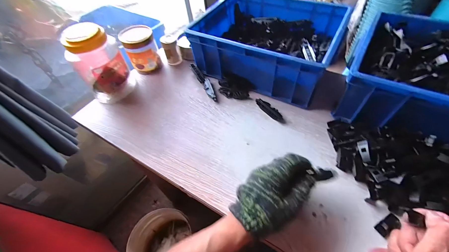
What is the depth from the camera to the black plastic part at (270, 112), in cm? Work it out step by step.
Opposite edges: (256, 99), (285, 122)
Real size across the line of sight ≈ 8.9 cm
Apparent size = √((285 - 256)² + (122 - 99)²) = 37 px
Focal length ≈ 200 px
Distance = focal length × real size / apparent size = 200 × 8.9 / 37 = 48.1 cm
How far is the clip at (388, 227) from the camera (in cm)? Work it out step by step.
Opposite edges: (379, 233), (398, 218)
Real size across the line of sight ≈ 3.9 cm
Apparent size = √((398 - 379)² + (233 - 218)²) = 24 px
Distance = focal length × real size / apparent size = 200 × 3.9 / 24 = 32.5 cm
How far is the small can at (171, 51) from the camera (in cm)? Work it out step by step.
Opposite edges: (166, 34), (177, 65)
Real size across the line of sight ≈ 9.7 cm
Apparent size = √((177 - 166)² + (65 - 34)²) = 33 px
Distance = focal length × real size / apparent size = 200 × 9.7 / 33 = 58.8 cm
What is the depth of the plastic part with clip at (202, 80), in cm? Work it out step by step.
Opposite edges: (192, 63), (217, 101)
Real size across the line of sight ≈ 12.5 cm
Apparent size = √((217 - 192)² + (101 - 63)²) = 45 px
Distance = focal length × real size / apparent size = 200 × 12.5 / 45 = 55.6 cm
